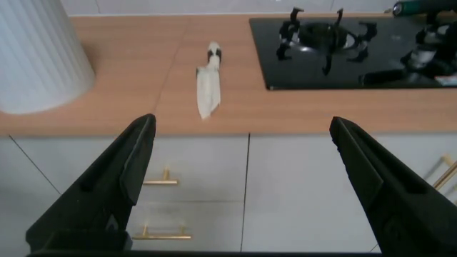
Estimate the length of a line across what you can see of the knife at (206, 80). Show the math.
Actual size: about 4.1 cm
Opposite edges: (196, 80), (219, 80)
Size in pixels = 219 - 196 = 23 px
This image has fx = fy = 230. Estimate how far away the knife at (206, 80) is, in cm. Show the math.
Depth = focal length * actual size / size in pixels = 230 * 4.1 / 23 = 41.0 cm
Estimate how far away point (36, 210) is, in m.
0.534
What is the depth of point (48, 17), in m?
0.334
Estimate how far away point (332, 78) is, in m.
0.432
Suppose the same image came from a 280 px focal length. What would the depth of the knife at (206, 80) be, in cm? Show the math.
Depth = focal length * actual size / size in pixels = 280 * 4.1 / 23 = 49.9 cm
